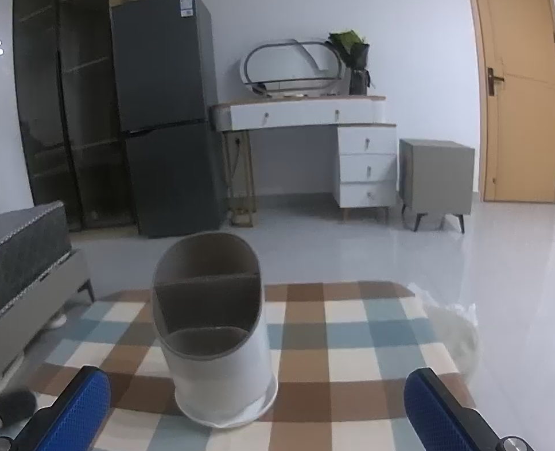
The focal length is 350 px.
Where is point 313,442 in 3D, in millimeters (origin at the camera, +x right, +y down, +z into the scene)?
(38, 211, 300)

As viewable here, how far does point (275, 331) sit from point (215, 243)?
0.636 ft

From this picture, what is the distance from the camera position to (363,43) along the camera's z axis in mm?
1943

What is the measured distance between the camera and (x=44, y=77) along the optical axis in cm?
175.8

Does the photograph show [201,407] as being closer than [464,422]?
No

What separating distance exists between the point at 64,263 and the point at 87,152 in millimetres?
1111

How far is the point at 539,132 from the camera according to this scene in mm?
2240

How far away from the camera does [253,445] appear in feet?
0.98

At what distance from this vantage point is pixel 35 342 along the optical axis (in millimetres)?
1005

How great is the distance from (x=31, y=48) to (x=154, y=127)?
1133 millimetres

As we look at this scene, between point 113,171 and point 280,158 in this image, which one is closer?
point 113,171

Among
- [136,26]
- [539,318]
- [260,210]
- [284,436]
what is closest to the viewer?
[284,436]

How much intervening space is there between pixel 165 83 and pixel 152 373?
65.71 inches

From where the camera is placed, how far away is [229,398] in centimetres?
30.4

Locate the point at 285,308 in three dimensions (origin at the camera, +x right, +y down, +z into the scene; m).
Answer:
(0.013, 0.132, 0.549)

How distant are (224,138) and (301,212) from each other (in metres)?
0.69

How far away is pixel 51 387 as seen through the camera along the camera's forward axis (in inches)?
14.62

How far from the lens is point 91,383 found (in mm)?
92

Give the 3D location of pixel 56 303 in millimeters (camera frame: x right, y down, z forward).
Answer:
(-740, 245, 998)

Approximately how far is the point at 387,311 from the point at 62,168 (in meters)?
2.16

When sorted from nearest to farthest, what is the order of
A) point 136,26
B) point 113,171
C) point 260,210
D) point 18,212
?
point 18,212, point 136,26, point 113,171, point 260,210

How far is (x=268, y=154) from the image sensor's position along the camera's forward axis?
94.38 inches

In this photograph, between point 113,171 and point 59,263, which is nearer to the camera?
point 59,263
